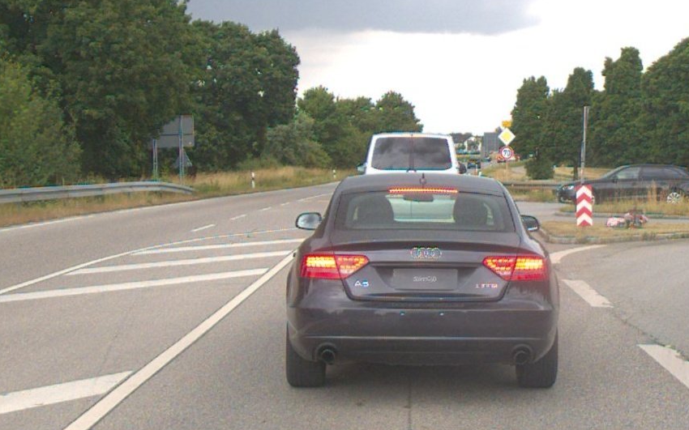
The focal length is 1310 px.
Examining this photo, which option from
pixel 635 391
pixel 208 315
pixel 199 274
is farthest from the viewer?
pixel 199 274

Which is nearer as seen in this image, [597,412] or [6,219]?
[597,412]

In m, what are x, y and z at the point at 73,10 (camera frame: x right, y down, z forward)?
(-10.12, -7.33, 49.75)

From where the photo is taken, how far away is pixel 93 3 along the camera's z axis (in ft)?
167

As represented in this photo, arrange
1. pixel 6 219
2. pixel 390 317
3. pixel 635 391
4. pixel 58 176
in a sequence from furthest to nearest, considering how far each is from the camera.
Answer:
pixel 58 176 > pixel 6 219 > pixel 635 391 > pixel 390 317

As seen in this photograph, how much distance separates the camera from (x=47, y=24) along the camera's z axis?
53.4m

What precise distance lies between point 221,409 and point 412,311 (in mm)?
1339

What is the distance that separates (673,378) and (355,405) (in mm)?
2454

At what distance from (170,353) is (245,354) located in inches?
23.2

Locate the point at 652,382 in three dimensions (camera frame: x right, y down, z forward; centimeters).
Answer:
(213, 111, 899)

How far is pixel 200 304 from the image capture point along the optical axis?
45.9ft

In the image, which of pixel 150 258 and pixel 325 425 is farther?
pixel 150 258

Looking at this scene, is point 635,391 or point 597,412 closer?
point 597,412

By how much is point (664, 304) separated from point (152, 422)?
7583 millimetres

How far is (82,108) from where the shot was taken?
49.7m

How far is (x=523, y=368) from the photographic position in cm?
813

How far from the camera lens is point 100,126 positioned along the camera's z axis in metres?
50.7

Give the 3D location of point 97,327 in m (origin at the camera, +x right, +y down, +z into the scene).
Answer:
(-2.21, 0.96, 12.06)

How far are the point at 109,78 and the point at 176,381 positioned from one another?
135 feet

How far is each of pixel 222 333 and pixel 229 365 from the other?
6.17 feet

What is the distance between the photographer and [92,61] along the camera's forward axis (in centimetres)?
5092

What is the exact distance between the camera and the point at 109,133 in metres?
59.5

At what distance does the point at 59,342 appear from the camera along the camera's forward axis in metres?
11.1
